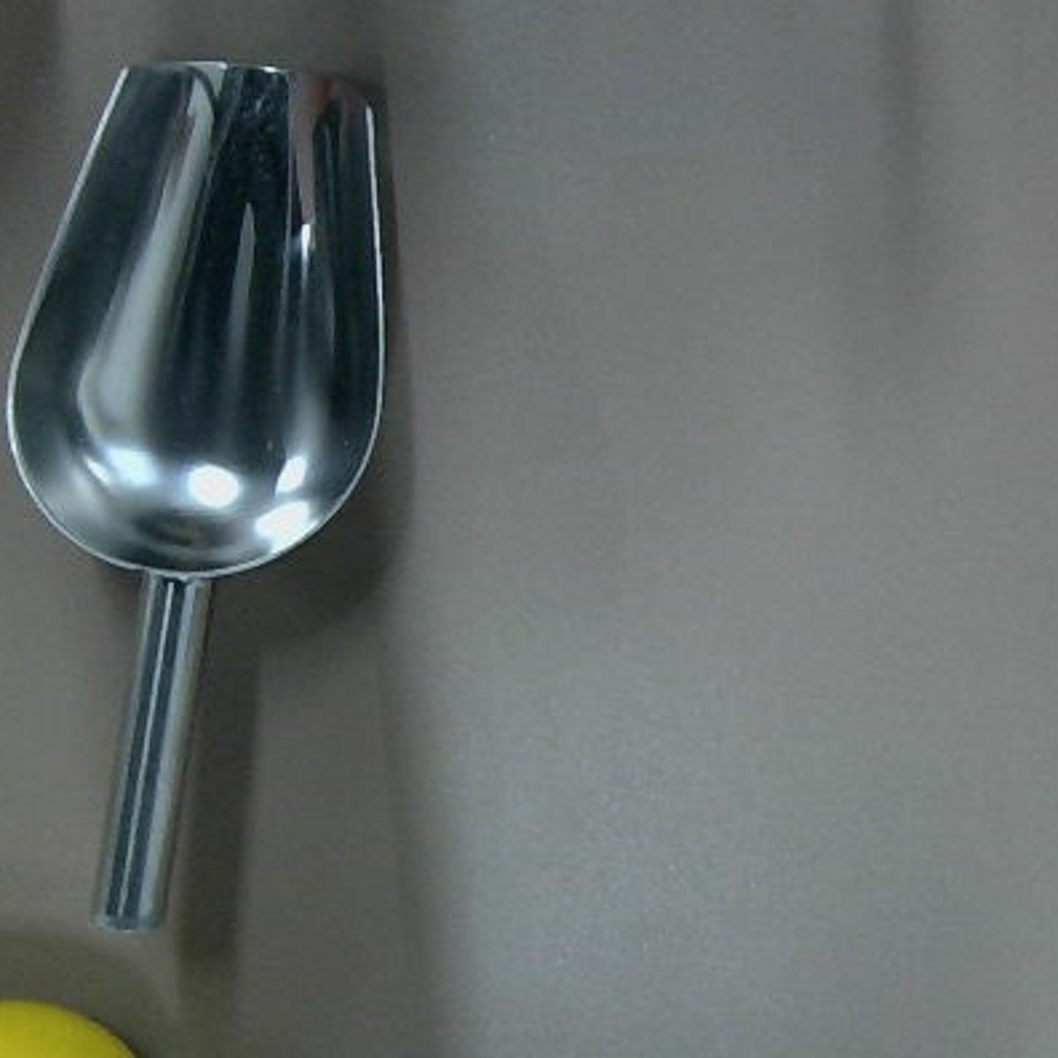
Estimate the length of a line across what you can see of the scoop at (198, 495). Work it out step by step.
Real size: about 8.1 cm
Edges: (33, 495), (348, 495)
Size in pixels = 348 - 33 = 315 px
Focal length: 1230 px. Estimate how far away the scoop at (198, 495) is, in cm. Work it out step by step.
Distance = focal length * real size / size in pixels = 1230 * 8.1 / 315 = 31.6 cm
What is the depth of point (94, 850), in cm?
37.8
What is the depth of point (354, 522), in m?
0.37
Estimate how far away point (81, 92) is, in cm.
35.6
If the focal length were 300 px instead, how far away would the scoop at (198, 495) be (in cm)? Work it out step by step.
Distance = focal length * real size / size in pixels = 300 * 8.1 / 315 = 7.7 cm
